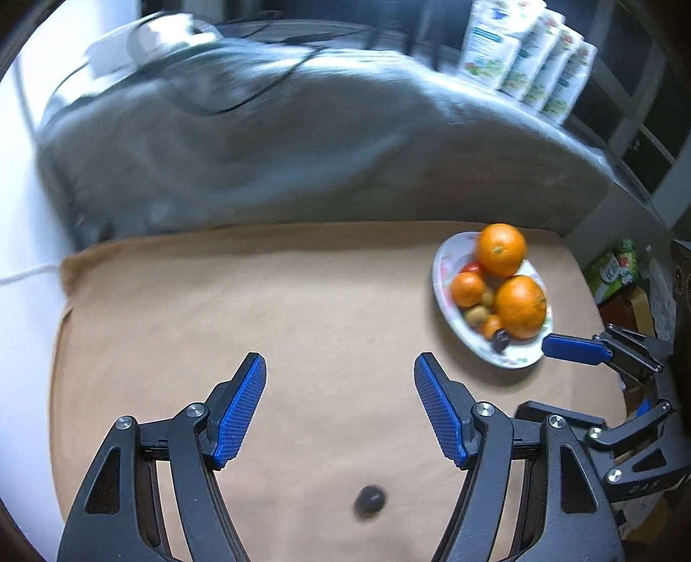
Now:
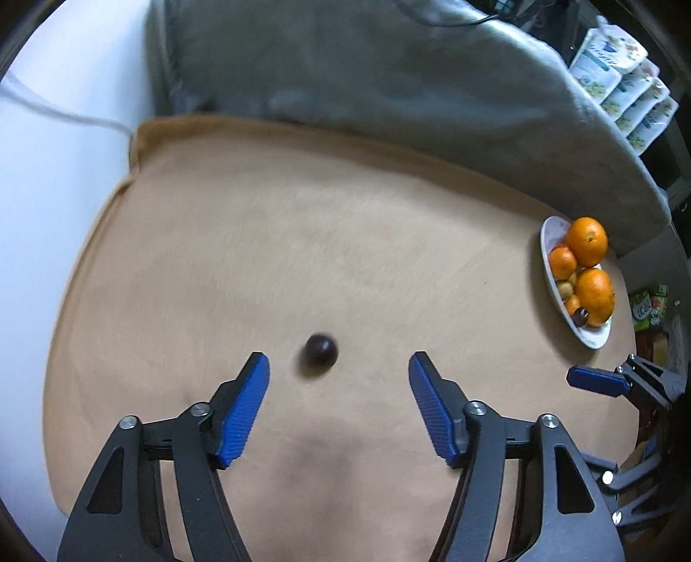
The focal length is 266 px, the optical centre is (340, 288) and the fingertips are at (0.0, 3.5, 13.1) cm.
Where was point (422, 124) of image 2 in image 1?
[270, 202]
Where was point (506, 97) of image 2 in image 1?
[350, 137]
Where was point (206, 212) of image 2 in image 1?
[123, 333]
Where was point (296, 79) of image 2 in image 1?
[160, 193]
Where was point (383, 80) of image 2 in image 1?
[220, 175]
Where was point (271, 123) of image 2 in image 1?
[156, 237]
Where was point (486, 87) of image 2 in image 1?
[325, 137]
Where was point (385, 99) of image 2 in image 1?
[228, 191]
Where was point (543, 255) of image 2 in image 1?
[436, 289]
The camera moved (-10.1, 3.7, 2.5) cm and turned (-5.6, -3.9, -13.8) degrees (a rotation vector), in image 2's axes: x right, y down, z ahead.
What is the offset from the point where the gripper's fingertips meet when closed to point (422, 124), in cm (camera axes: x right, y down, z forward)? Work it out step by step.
In image 1: (270, 202)
Lens distortion: too large to triangulate
Depth by eye ≈ 20.3 cm
Right of the camera ≈ 7.6 cm
Down from the camera ≈ -15.1 cm
Offset = (right, down, depth) − fingertips = (7.6, -15.1, 20.3) − (0.0, 3.5, 13.1) = (7.6, -18.6, 7.2) cm
Between the fingers? no
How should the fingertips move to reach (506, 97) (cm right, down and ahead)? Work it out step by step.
In image 1: (350, 137)
Lens distortion: too large to triangulate
Depth by eye ≈ 16.2 cm
Right of the camera ≈ 15.5 cm
Down from the camera ≈ -17.8 cm
Offset = (right, down, depth) − fingertips = (15.5, -17.8, 16.2) − (0.0, 3.5, 13.1) = (15.5, -21.3, 3.1) cm
Between the fingers? no
